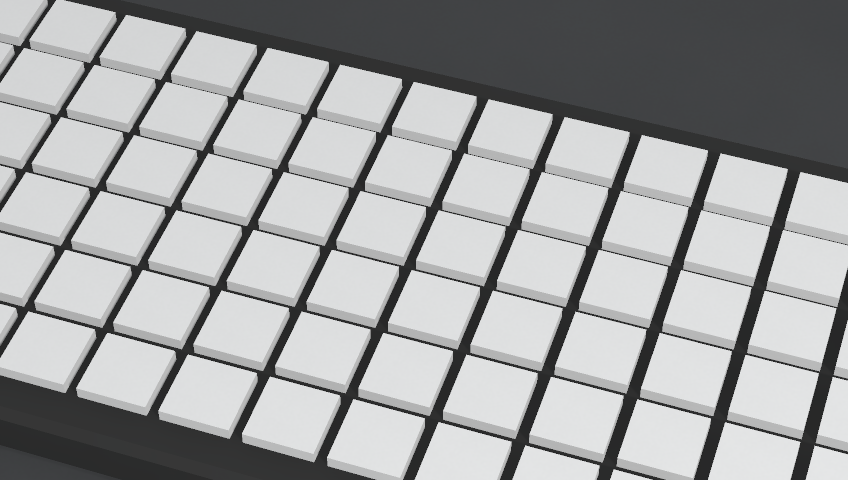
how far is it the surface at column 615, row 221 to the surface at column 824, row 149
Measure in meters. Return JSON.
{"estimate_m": 0.069}
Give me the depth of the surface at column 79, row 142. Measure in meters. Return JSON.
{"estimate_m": 0.493}
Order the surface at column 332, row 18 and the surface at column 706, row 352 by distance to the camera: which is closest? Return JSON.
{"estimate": "surface at column 706, row 352"}
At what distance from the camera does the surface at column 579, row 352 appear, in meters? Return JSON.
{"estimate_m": 0.451}
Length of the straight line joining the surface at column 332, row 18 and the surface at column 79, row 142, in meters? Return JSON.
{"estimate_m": 0.086}
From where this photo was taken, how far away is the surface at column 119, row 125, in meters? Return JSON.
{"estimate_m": 0.499}
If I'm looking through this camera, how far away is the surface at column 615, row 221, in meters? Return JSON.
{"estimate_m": 0.476}
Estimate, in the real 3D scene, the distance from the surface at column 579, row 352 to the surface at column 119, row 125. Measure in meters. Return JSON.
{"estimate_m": 0.127}
